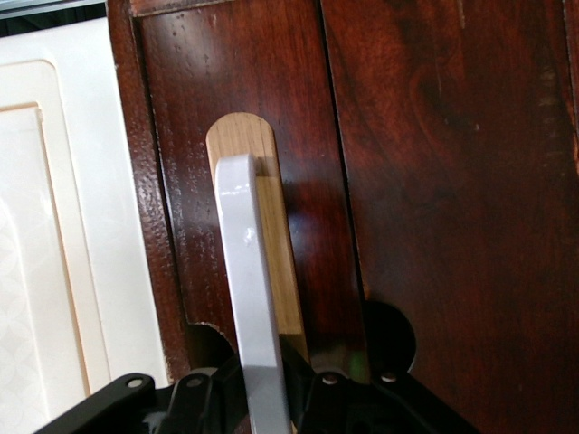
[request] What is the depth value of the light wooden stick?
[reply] 150 mm
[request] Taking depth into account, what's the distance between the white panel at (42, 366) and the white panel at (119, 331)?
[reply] 45 mm
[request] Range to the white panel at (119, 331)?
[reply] 166 mm
